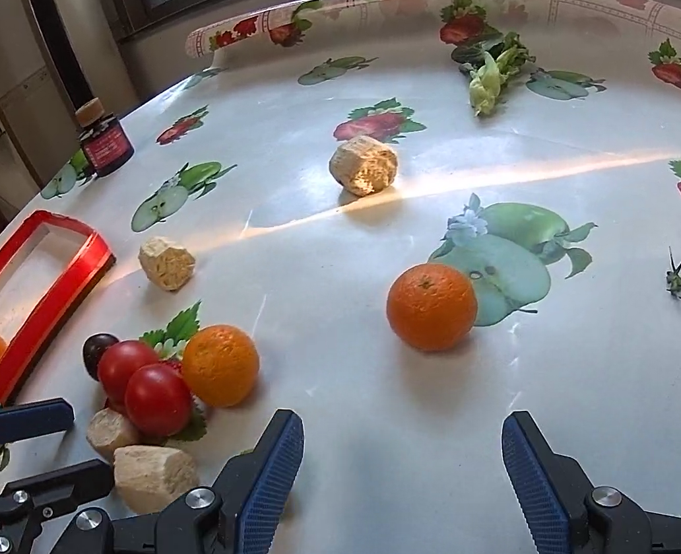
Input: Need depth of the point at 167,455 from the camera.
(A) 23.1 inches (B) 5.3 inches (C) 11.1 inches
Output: B
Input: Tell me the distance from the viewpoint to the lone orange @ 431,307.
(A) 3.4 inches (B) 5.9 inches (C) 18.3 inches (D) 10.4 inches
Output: B
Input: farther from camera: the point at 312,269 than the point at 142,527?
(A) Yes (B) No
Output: A
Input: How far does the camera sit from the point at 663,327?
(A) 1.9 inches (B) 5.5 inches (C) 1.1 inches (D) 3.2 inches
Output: B
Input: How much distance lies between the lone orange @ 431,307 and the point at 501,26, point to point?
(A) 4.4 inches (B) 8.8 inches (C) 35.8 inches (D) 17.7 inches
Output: D
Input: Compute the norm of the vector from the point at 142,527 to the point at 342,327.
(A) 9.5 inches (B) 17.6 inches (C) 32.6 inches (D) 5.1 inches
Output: D
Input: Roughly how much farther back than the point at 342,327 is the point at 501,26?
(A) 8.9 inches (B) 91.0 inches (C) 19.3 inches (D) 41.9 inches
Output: A
